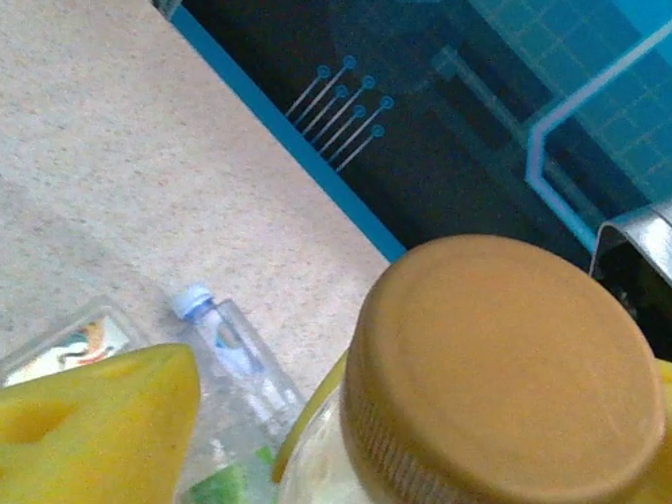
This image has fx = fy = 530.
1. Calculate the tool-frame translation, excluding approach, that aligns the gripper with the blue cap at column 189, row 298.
left: 6.6 in, down: 8.6 in
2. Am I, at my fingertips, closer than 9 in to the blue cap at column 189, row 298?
no
